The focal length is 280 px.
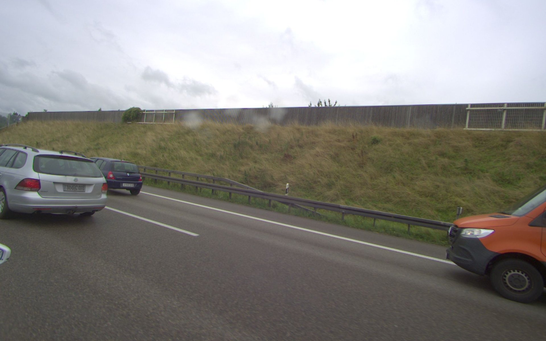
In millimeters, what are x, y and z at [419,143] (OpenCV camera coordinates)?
(10047, -2319, 19340)

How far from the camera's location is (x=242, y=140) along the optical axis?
79.8ft

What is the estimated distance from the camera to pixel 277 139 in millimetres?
23801

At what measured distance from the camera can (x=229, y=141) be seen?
26.7 m

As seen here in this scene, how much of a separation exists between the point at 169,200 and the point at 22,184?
690 cm

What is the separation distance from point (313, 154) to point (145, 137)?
20981 millimetres

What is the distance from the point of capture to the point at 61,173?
4.77 metres

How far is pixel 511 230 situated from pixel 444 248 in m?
4.61

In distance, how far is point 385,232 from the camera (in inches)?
431

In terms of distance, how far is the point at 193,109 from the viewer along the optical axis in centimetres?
3510

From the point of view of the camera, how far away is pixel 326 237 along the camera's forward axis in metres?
8.39

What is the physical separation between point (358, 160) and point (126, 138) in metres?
28.8

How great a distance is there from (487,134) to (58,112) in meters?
67.3

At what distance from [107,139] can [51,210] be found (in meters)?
36.8

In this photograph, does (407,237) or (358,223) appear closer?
(407,237)

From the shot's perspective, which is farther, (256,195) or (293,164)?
(293,164)

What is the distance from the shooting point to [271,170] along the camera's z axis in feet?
65.5

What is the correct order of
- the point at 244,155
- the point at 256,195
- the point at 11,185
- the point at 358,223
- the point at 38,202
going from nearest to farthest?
the point at 38,202
the point at 11,185
the point at 358,223
the point at 256,195
the point at 244,155

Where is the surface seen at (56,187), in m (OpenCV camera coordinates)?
(-3.62, 0.15, 4.67)

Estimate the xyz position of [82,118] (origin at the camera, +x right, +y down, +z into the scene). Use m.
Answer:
(-33.85, -10.16, 49.49)

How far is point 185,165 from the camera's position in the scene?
80.3ft

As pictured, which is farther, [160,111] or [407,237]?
[160,111]

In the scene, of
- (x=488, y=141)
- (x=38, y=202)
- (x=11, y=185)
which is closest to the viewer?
(x=38, y=202)
